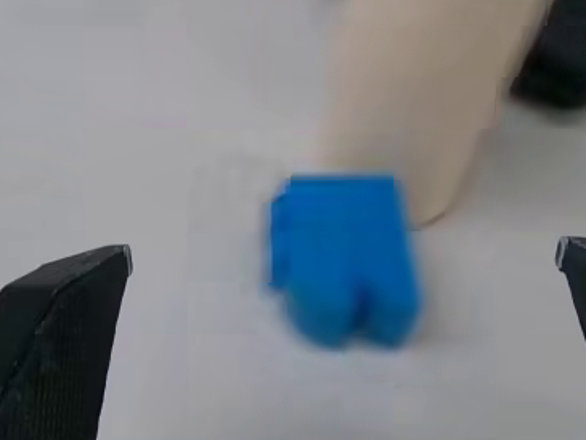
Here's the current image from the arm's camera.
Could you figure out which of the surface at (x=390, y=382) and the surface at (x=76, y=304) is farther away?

The surface at (x=390, y=382)

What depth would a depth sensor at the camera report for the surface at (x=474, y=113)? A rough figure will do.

About 8 inches

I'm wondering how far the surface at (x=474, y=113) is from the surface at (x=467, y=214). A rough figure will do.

About 2 inches

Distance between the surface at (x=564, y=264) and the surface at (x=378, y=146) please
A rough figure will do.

About 5 inches

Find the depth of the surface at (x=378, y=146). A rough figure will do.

About 9 inches

